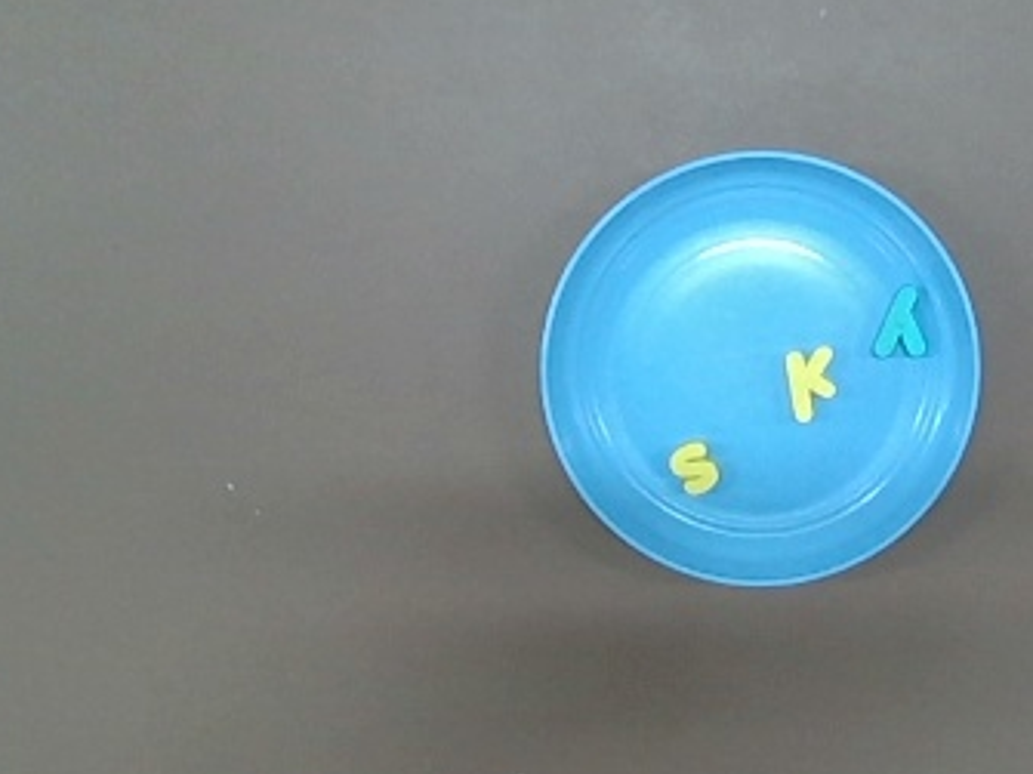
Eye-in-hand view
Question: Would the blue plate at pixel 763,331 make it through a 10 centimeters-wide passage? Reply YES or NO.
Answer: NO.

